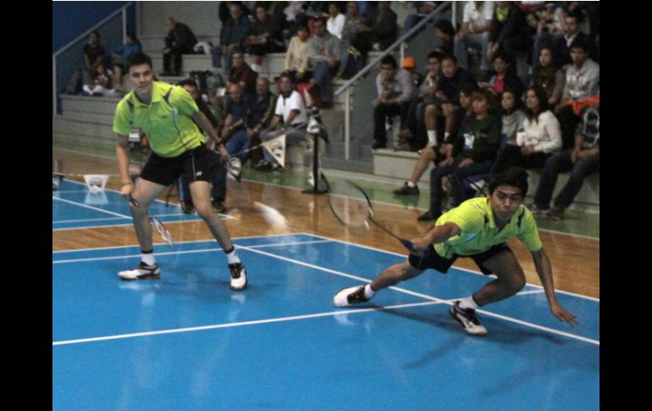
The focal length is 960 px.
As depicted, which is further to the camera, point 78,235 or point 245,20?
point 245,20

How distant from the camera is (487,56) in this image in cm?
1491

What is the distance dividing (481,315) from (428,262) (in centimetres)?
89

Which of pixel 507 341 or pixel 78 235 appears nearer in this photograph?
pixel 507 341

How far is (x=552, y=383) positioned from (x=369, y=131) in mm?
12039

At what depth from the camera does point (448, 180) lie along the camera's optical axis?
40.1ft

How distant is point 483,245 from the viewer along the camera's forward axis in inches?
254

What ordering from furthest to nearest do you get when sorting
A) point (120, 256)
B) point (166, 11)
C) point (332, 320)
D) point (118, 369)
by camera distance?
point (166, 11)
point (120, 256)
point (332, 320)
point (118, 369)

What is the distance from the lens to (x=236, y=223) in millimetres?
11703

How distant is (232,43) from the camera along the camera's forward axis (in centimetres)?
2098

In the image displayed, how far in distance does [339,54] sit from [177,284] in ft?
33.6

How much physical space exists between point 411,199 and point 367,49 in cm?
481

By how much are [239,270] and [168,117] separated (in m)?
1.40

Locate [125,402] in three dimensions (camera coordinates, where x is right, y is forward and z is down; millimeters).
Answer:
(-1058, 5098, 1038)

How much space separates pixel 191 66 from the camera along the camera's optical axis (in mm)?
23219

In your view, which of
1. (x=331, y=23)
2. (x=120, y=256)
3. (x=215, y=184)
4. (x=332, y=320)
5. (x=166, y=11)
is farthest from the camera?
(x=166, y=11)

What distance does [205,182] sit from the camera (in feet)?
26.3

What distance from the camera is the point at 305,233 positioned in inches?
434

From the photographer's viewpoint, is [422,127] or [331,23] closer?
[422,127]

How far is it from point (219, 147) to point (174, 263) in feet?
4.48

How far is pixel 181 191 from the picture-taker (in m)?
12.6

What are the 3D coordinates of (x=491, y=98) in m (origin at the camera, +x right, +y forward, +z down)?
(2.08, 12.11, -1.34)

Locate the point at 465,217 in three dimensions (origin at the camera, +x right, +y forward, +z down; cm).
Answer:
(88, 607, 7)
